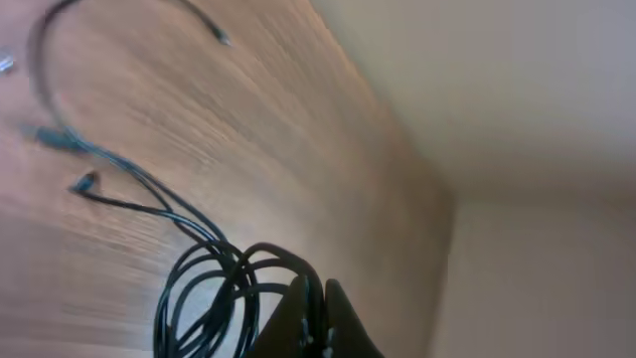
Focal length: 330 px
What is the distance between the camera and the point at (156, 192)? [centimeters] about 30.3 cm
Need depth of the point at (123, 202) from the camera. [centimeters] about 28.1 cm
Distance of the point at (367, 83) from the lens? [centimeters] about 57.9 cm
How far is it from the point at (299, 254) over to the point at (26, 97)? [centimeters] about 32.9 cm
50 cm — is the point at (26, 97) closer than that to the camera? yes
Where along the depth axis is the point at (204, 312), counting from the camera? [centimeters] about 34.2 cm
